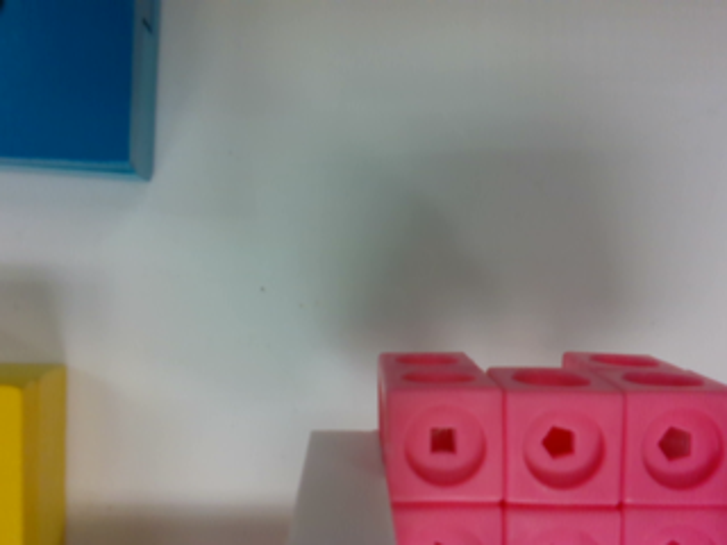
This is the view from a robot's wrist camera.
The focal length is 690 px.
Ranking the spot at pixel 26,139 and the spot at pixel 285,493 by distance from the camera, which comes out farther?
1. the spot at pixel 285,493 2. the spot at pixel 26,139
1
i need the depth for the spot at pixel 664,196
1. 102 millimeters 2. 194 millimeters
2
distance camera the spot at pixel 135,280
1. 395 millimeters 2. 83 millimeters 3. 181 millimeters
3
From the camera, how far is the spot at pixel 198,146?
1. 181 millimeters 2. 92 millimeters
1
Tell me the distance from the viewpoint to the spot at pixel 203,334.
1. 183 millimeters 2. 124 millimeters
1
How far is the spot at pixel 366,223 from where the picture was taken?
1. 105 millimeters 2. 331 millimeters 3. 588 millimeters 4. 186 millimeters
4
